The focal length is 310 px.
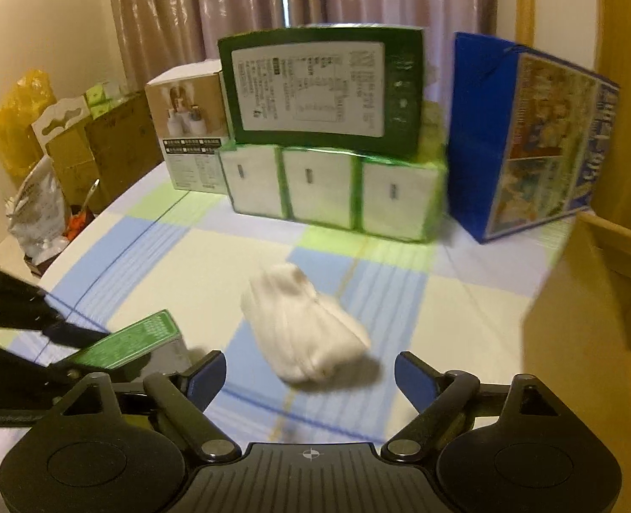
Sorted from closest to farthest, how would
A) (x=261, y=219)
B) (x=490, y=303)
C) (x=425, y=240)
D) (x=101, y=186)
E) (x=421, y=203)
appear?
(x=490, y=303), (x=421, y=203), (x=425, y=240), (x=261, y=219), (x=101, y=186)

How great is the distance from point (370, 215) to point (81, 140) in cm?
103.7

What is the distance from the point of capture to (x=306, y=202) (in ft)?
1.174

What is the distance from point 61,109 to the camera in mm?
958

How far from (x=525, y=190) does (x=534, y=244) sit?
7.4cm

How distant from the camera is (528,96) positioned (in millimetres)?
222

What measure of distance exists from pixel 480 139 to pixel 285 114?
0.200 metres

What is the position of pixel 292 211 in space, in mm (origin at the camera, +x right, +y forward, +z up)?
(-27, 373, 53)

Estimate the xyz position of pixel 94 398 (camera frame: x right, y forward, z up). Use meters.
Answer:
(-0.060, 0.065, -0.037)

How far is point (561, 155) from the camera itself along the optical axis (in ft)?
0.927

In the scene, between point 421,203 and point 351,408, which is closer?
point 351,408

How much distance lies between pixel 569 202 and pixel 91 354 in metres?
0.565

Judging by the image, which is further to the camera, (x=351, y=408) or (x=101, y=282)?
(x=101, y=282)

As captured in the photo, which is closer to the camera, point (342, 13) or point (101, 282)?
point (101, 282)

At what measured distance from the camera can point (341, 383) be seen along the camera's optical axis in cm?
22.9

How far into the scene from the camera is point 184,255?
353 mm

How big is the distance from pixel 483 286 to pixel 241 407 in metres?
0.250

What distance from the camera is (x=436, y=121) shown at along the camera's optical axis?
0.373m

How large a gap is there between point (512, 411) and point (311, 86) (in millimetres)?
292

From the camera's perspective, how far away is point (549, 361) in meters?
0.167

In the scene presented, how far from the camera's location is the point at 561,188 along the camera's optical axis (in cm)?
32.0

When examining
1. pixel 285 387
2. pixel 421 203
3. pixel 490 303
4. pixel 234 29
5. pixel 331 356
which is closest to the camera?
pixel 331 356

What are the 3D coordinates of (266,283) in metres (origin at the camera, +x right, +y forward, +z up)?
(-0.035, 0.225, -0.019)
